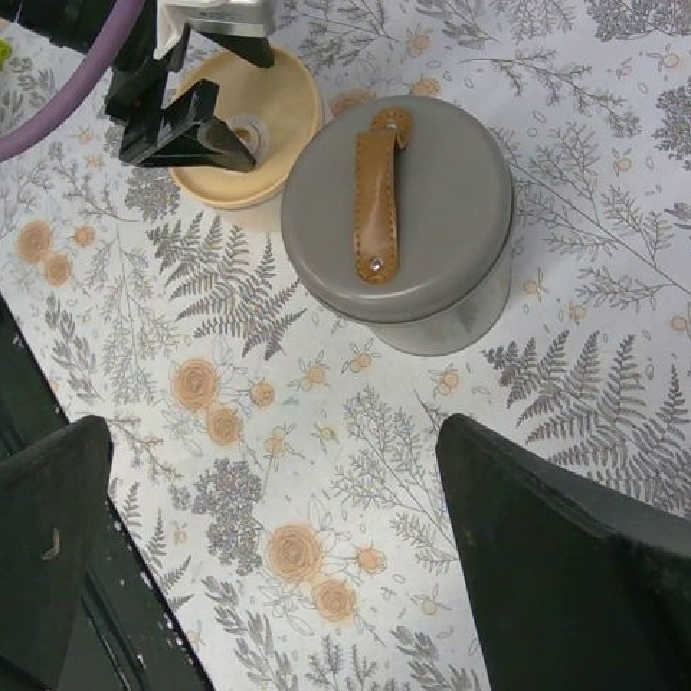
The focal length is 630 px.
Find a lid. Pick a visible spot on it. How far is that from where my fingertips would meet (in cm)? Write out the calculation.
Where the fingertips would meet: pixel (273, 429), depth ≈ 14.9 cm
Lid: pixel (451, 180), depth ≈ 27.1 cm
Forward = object depth − fingertip depth = 27.1 − 14.9 = 12.2 cm
Right of the fingertips ≈ 7.7 cm
Down from the fingertips ≈ -9.3 cm
Straight-line distance = √(forward² + right² + down²) = √(12.2² + 7.7² + (-9.3)²) = 17.2 cm
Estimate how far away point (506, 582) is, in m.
0.106
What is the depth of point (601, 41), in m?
0.412
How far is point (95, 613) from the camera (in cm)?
49.2
